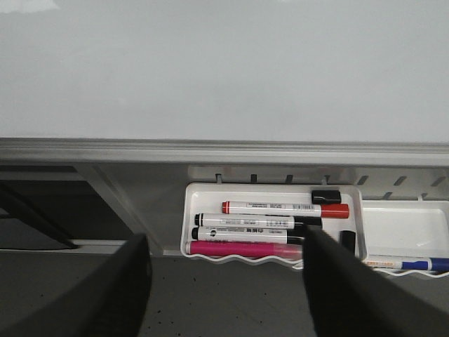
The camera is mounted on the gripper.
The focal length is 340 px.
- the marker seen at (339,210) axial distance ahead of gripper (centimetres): 24.3
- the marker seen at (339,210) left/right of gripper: right
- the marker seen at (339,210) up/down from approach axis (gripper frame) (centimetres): 11.8 down
